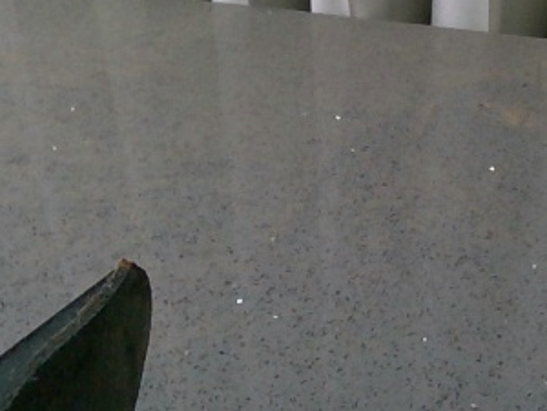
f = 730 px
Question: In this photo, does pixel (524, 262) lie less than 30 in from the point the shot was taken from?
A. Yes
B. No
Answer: A.

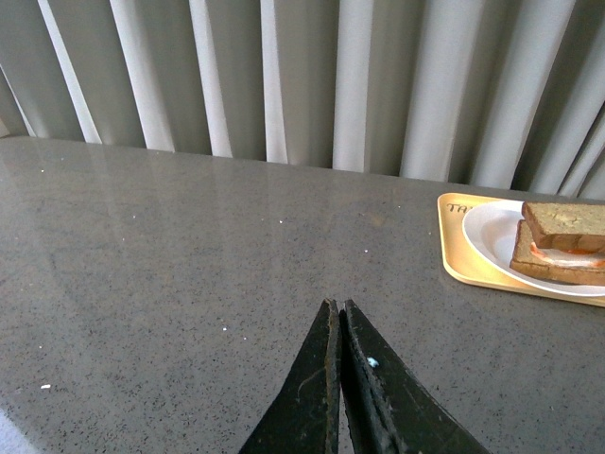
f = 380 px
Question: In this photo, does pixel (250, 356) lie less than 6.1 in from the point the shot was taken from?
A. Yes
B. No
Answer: B.

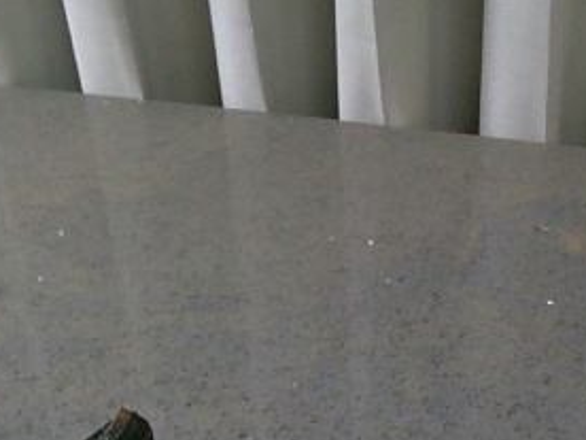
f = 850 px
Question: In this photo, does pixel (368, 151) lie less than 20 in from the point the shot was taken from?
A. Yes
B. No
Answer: B.

